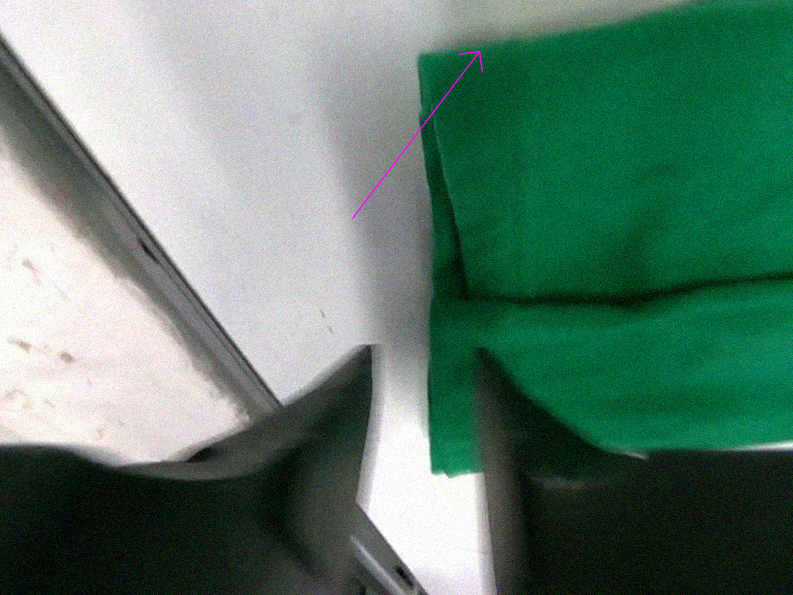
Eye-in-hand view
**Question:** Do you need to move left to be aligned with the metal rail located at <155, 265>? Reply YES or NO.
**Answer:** YES

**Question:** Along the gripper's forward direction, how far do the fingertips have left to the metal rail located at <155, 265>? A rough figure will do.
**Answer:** 1 in

